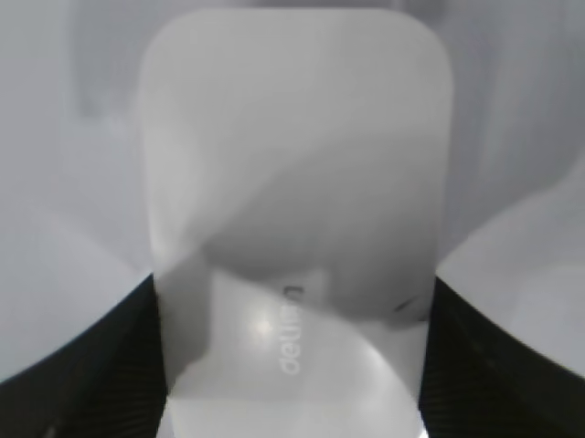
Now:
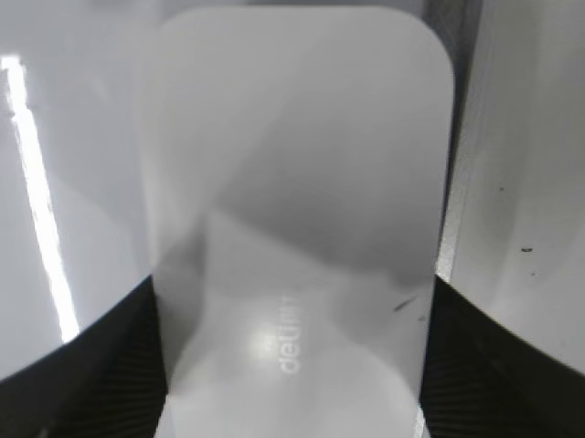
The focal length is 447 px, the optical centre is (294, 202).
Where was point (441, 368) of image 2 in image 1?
on the gripper
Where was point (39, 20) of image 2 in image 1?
out of view
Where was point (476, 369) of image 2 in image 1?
on the gripper
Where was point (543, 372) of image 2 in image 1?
on the gripper
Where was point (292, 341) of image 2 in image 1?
moved
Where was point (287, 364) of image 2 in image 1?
moved
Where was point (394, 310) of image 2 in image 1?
moved
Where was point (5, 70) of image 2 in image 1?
out of view
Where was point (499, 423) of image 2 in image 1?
on the gripper
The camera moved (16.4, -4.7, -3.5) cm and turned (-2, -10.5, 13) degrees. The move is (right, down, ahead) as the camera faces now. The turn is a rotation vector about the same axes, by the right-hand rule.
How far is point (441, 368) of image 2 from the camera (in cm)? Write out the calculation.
Match in image 1: it moves with the camera, so can't triangulate
Depth by eye ≈ 9.5 cm
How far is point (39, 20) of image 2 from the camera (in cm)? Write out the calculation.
Match in image 1: out of view, so can't triangulate
Depth by eye ≈ 11.1 cm
